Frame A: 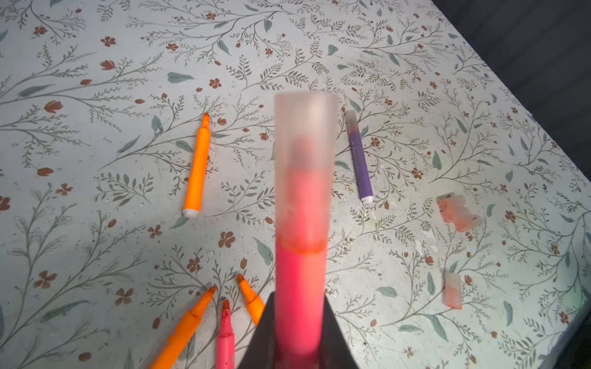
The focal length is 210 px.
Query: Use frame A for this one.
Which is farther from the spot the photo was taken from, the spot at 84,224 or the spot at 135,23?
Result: the spot at 135,23
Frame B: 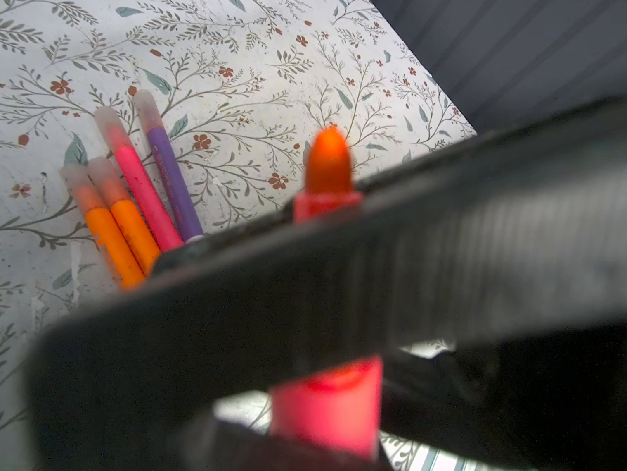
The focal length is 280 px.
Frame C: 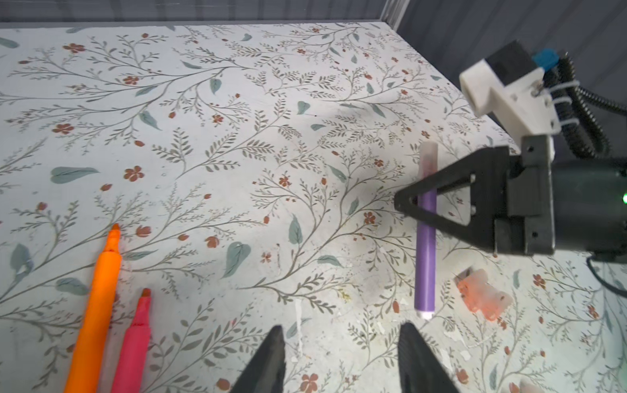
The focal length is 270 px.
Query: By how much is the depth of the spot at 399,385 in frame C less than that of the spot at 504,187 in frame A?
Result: 11.5cm
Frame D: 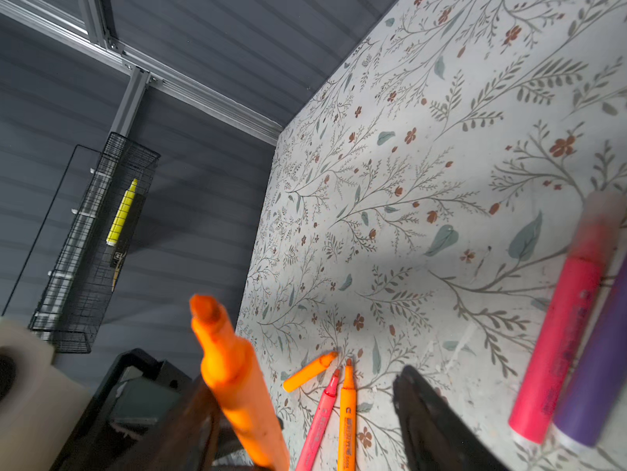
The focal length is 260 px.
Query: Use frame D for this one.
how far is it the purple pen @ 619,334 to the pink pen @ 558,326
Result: 2.1cm
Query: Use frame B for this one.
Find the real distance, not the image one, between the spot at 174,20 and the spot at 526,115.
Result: 52.8cm
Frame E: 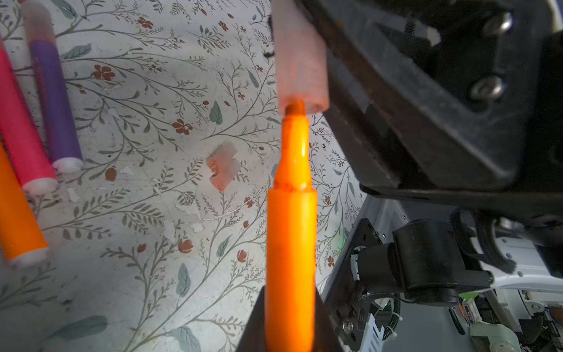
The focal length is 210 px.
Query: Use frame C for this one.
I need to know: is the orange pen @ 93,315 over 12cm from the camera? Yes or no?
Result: yes
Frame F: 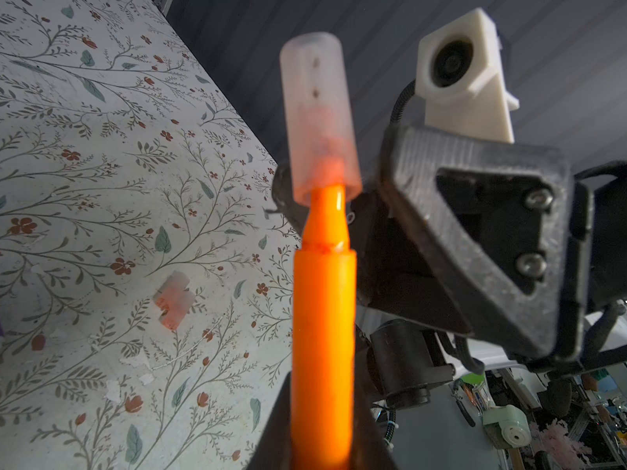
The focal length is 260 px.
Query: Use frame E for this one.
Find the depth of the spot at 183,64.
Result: 25.9cm
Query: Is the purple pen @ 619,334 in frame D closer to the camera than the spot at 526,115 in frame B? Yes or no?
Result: yes
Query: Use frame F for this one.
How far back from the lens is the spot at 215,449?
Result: 23.8cm
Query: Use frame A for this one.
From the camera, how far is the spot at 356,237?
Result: 25.0cm
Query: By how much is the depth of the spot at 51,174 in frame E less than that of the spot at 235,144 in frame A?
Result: 11.8cm
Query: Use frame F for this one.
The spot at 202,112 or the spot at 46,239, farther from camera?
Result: the spot at 202,112
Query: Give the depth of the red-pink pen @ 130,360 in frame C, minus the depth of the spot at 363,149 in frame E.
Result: 10.9cm
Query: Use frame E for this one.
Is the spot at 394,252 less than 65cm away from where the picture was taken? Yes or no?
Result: yes
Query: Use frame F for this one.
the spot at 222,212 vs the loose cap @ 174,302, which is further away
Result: the spot at 222,212
